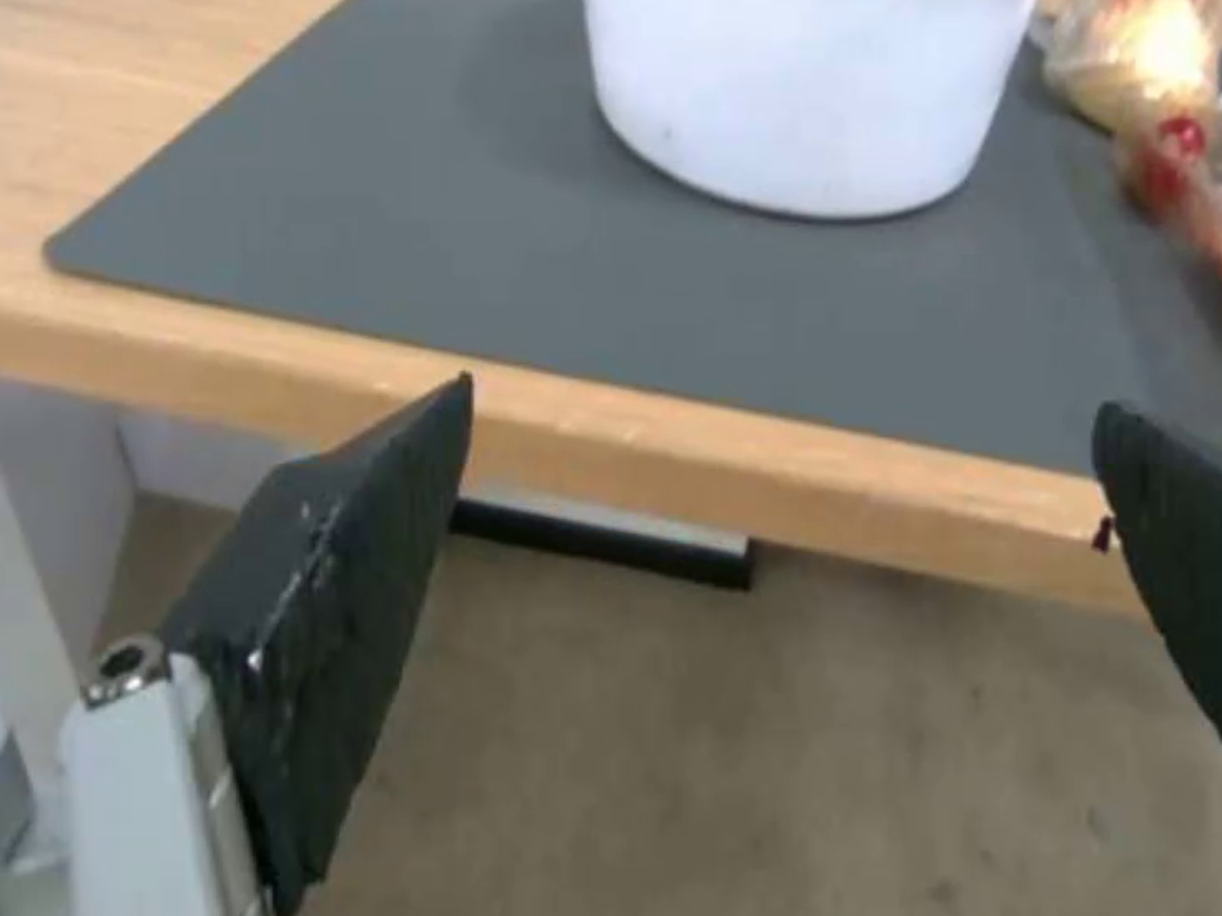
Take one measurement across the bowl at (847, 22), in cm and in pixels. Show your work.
Real size ≈ 18.3 cm
Opposite edges: (586, 22), (1028, 22)
Size in the image = 1028 − 586 = 442 px
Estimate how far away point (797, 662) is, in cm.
117.7
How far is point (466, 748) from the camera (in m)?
1.047
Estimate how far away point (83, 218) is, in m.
0.300
